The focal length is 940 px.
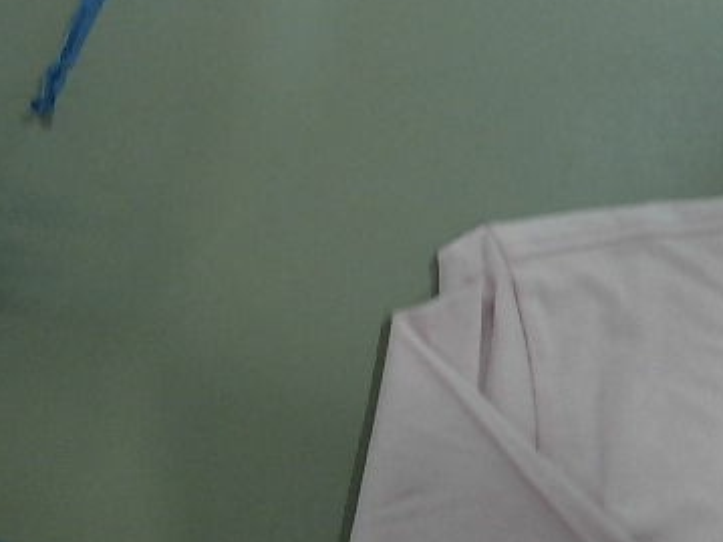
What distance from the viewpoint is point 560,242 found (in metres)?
0.380

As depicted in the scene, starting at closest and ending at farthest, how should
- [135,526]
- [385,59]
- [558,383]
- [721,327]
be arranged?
[135,526], [558,383], [721,327], [385,59]

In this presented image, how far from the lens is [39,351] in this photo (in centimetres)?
32.3

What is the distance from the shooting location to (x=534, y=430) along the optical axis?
343 millimetres

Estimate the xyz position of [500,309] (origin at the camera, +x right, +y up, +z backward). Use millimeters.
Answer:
(54, -15, -363)

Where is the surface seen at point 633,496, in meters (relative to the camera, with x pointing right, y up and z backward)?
(0.097, -0.081, -0.340)

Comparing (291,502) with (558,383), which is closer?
(291,502)

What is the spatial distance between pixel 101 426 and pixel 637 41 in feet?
0.958

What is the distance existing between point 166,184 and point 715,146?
239 millimetres

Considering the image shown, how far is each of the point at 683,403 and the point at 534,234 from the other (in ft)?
0.282

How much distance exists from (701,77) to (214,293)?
0.247 metres

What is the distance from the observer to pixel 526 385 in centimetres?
35.0

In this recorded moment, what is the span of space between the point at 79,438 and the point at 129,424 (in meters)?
0.017

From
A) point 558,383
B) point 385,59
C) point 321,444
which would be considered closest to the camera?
point 321,444

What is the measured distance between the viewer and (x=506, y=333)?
0.358 m

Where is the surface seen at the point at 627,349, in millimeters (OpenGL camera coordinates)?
(103, -30, -365)

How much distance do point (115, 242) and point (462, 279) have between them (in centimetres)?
13.2

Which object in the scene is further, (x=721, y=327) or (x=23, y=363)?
(x=721, y=327)

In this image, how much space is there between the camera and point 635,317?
37.1 cm

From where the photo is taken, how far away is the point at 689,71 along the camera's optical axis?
431mm

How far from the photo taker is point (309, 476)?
32.2cm

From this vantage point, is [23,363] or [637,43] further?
[637,43]

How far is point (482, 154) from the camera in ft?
1.285
